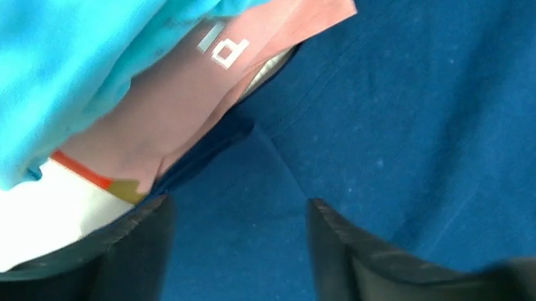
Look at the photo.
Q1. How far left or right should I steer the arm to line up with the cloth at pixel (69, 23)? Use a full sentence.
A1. The horizontal offset in the image from the tool tip to the cloth at pixel (69, 23) is 4.7 cm to the left.

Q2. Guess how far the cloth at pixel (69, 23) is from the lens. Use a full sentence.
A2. The scene depth at the cloth at pixel (69, 23) is 9.9 cm.

